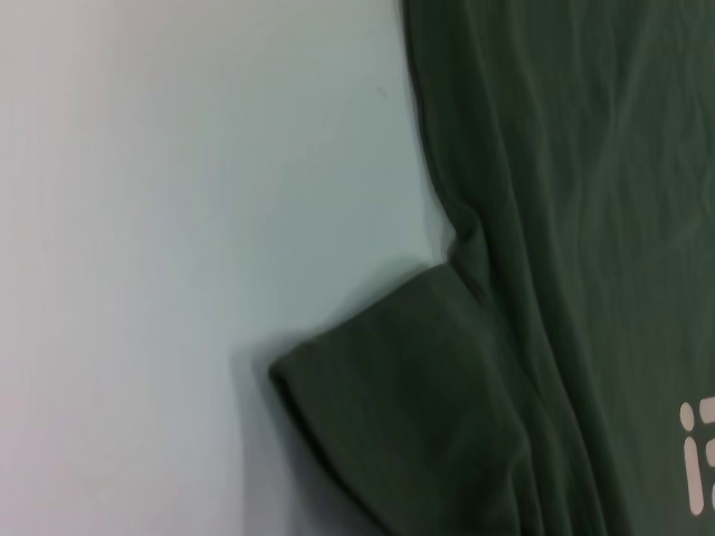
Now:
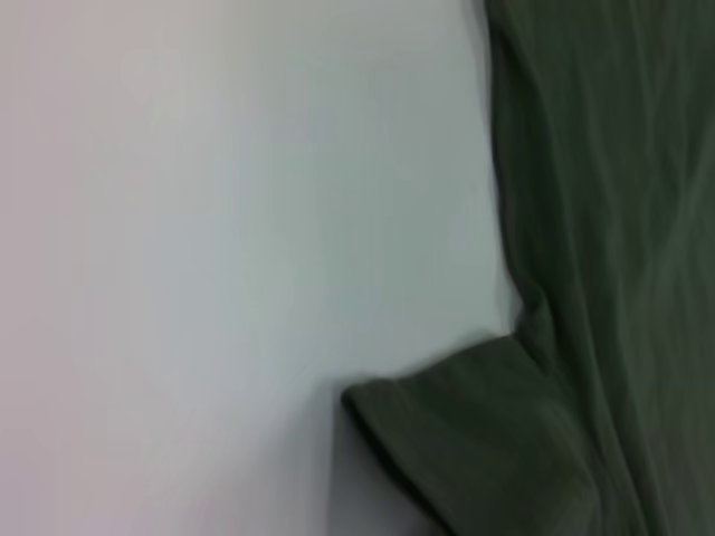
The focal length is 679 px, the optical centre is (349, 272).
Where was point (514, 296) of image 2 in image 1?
[444, 223]
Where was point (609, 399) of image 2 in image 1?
[550, 328]
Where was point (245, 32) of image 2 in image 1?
out of view
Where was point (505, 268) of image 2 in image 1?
[432, 191]
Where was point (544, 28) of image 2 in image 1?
out of view
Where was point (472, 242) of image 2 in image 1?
[394, 162]
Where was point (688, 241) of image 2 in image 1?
[621, 162]
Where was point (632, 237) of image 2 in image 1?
[565, 156]
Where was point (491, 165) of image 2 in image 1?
[411, 76]
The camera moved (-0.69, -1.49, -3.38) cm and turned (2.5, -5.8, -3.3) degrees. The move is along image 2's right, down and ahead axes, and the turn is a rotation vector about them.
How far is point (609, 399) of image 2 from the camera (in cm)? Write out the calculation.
Match in image 1: (550, 328)
Lens distortion: small
Corrected for the turn = (550, 328) rotated by (-2.5, 5.8, 3.3) degrees = (624, 375)
Parallax in y = 375 - 399 = -24 px
Pixels from centre = 375 - 272 = 103 px
Depth = (focal length * move down - pixels from centre * move ahead) / parallax = (679 * (-1.49) - 103 * (-3.38)) / (-24) = (-1011.71 - (-348.14)) / (-24) = -663.57 / (-24) = 27.6 cm
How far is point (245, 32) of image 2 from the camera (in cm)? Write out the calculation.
Match in image 1: out of view, so can't triangulate
Depth by eye: about 22.7 cm
